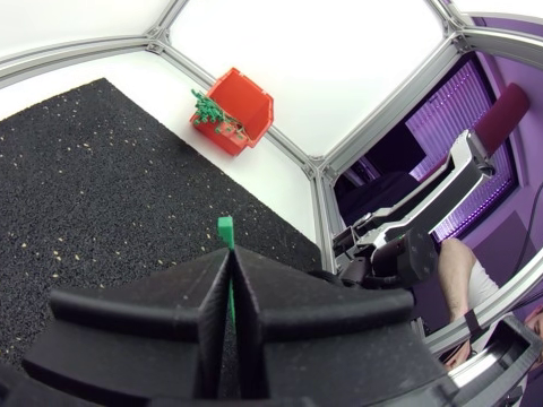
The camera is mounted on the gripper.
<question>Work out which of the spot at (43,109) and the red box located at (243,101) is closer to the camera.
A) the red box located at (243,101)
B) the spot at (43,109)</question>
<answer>B)</answer>
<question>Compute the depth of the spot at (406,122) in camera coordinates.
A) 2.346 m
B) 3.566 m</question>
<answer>A)</answer>
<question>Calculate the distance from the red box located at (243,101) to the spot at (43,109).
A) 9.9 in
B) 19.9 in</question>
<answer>B)</answer>
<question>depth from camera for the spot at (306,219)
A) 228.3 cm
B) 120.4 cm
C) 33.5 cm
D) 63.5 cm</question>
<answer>D)</answer>
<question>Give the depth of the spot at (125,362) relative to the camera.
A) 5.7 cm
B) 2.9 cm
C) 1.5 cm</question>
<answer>B)</answer>
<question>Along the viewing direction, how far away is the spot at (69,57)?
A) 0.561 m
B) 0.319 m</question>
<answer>B)</answer>
